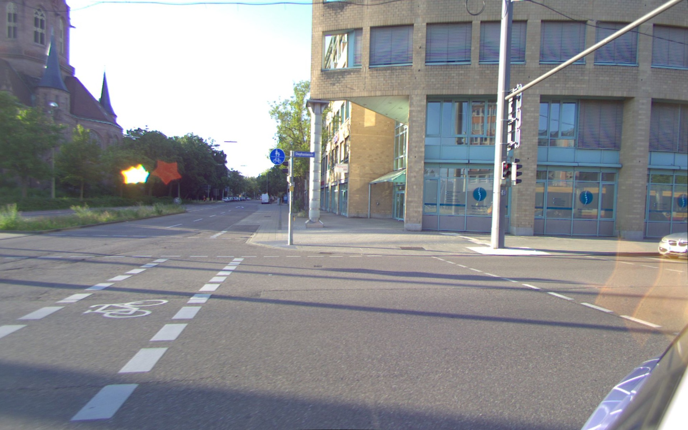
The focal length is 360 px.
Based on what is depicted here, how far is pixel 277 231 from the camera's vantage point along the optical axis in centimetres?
1772

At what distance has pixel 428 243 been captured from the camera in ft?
45.6

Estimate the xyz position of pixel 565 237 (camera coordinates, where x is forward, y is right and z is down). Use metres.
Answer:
(16.48, 10.48, 1.16)

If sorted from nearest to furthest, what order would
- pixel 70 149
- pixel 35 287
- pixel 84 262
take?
pixel 35 287
pixel 84 262
pixel 70 149

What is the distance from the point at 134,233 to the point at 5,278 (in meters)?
9.10

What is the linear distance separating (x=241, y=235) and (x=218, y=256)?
673 cm

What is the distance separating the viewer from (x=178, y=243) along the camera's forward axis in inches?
486

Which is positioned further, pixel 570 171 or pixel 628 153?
pixel 570 171

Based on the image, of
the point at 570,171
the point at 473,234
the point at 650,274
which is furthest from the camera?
the point at 570,171

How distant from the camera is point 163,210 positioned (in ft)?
96.1

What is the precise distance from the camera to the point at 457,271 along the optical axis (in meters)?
8.42

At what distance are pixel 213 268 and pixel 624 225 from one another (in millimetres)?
19890

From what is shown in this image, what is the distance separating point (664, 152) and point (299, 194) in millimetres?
37341

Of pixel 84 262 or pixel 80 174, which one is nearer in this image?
pixel 84 262

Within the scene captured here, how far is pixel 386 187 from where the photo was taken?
3005 cm

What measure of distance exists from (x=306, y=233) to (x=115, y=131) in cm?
7868

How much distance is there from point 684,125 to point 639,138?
322 centimetres

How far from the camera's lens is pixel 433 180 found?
18.9m

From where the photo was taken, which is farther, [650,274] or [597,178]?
[597,178]

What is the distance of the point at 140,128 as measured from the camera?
203 ft

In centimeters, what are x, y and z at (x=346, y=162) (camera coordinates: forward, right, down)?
(2973, 60, -393)

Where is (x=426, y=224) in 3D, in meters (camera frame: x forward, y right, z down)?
(19.04, 4.65, 0.71)

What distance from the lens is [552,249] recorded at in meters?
13.3
